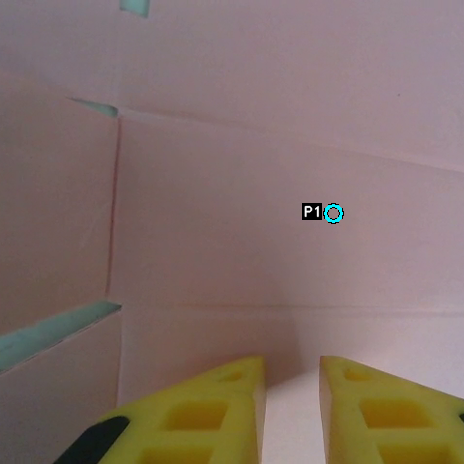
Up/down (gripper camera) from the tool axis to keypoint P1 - up
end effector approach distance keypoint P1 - 0.019 m
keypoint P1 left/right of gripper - right
